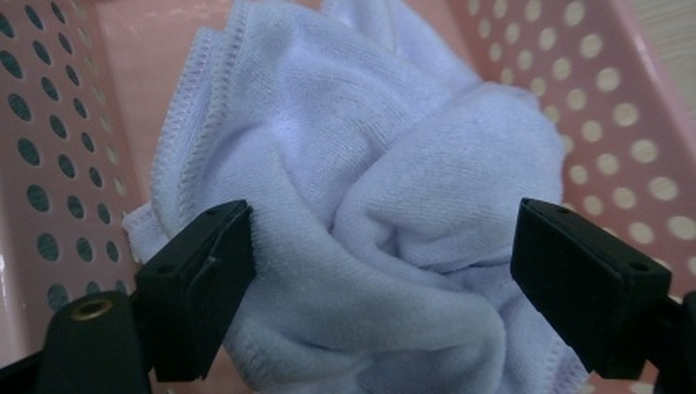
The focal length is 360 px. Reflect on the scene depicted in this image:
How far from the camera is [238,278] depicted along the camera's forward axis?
9.4 cm

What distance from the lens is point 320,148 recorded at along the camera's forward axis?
15.6cm

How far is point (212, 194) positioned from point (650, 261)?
129 mm

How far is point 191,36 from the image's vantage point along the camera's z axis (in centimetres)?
19.7

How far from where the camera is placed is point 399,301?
0.377ft

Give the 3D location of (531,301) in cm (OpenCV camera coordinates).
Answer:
(4.8, 2.7, 9.3)

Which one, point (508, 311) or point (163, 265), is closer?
point (163, 265)

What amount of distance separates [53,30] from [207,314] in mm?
147

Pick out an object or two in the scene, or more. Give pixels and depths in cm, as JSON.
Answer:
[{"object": "towel", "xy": [386, 164], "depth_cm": 14.1}, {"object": "basket wall", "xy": [50, 123], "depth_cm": 12.1}]

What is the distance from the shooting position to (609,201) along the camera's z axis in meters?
0.153

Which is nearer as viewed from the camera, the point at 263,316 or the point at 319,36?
the point at 263,316

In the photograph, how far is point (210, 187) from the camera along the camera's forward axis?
0.449ft

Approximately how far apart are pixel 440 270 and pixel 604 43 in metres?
0.110

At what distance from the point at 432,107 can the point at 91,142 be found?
14.6cm

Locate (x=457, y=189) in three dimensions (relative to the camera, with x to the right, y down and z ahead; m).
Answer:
(0.042, -0.003, 0.139)

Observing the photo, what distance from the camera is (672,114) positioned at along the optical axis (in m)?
0.123

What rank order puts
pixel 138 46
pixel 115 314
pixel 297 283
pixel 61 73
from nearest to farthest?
pixel 115 314, pixel 297 283, pixel 61 73, pixel 138 46

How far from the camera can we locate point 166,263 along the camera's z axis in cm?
6.9
